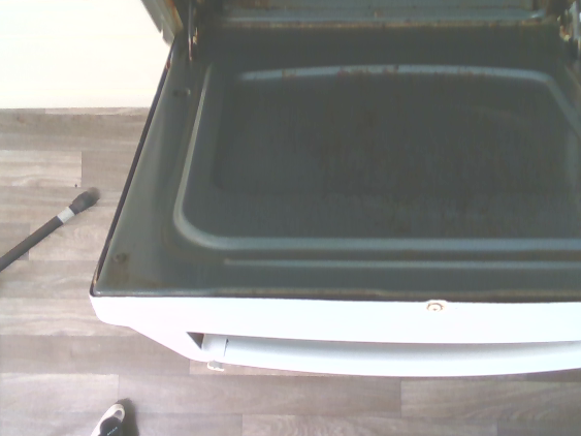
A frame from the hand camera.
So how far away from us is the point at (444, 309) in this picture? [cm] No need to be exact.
Its depth is about 45 centimetres.

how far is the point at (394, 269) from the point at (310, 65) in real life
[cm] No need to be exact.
26 centimetres

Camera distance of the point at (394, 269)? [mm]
Approximately 464 millimetres.

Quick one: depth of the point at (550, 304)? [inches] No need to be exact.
17 inches or so.

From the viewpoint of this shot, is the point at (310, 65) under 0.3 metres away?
no

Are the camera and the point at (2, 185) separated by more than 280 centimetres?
no

